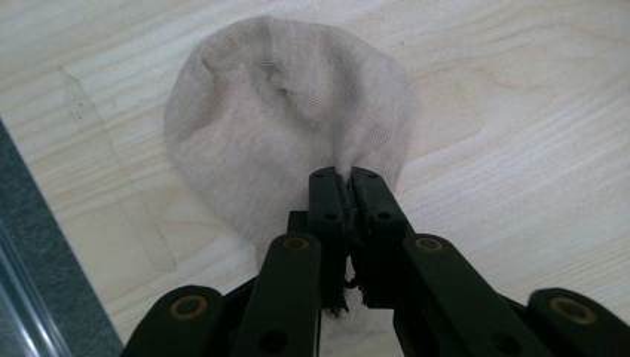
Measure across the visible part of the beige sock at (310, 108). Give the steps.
Actual span ≈ 9.4 cm
Opposite edges: (185, 179), (394, 61)
Span in the image = √((394 − 185)² + (179 − 61)²) = 240 px
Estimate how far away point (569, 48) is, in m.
0.128
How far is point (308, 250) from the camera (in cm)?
7.1
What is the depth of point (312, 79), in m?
0.102
